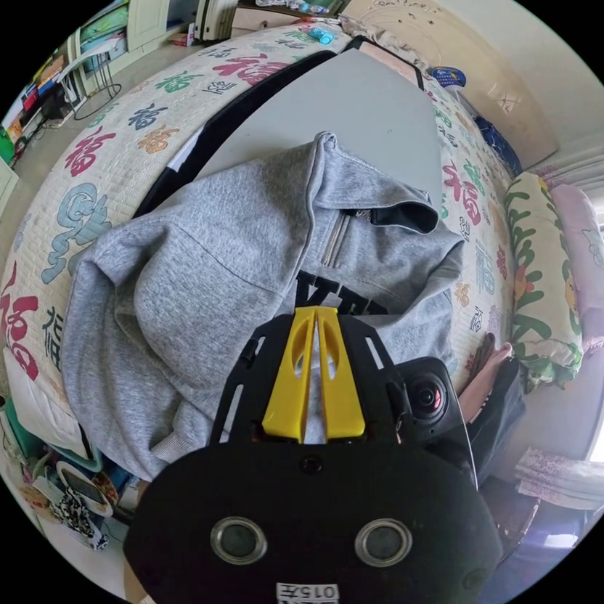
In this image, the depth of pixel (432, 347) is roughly 15.6 inches.
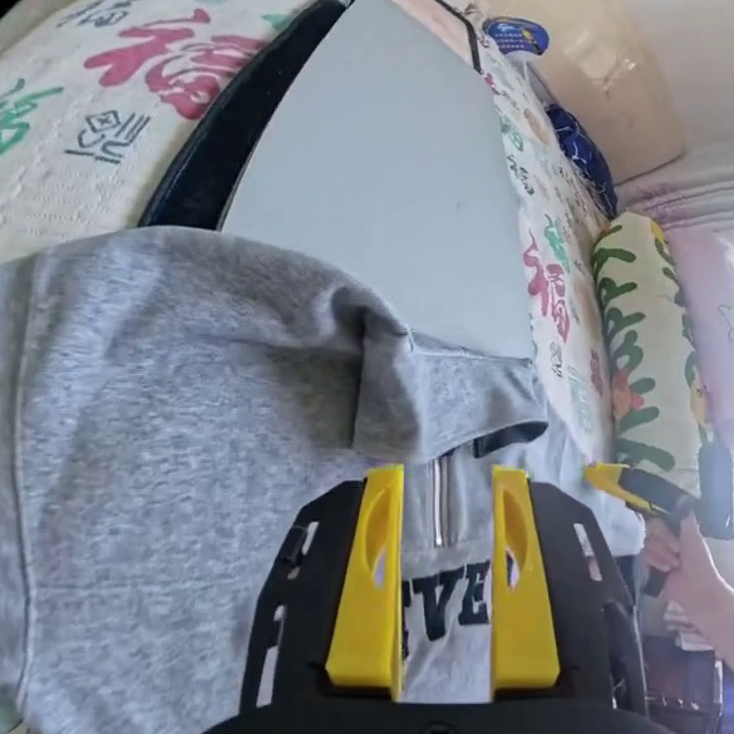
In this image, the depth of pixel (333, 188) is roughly 15.6 inches.
